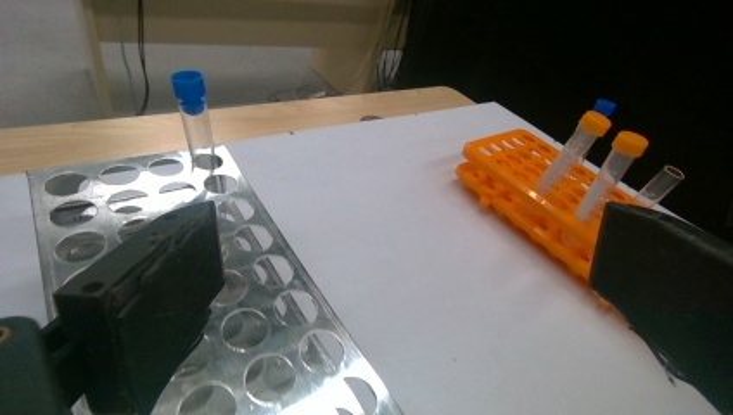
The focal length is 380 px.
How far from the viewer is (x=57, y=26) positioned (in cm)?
196.3

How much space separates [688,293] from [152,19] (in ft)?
5.177

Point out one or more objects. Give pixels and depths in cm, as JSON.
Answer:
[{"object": "tube", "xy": [197, 121], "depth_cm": 20.8}]

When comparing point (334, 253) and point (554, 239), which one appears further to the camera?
point (554, 239)

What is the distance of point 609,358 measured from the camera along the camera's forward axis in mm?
285

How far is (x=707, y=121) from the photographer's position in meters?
0.879

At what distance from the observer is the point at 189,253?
7.3 cm

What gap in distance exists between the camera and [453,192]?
1.329 feet

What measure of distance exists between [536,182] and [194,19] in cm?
141.8

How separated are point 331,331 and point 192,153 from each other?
0.137 meters

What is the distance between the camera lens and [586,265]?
0.331m

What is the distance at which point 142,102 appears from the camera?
1491mm

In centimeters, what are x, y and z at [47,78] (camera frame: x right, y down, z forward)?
(-135.2, -54.7, 158.0)

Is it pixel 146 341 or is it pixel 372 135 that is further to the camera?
pixel 372 135

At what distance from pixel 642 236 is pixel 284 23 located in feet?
5.550

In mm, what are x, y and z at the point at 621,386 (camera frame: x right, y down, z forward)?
(184, 129, 268)

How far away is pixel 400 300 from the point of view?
0.279 m

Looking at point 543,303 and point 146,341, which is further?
point 543,303
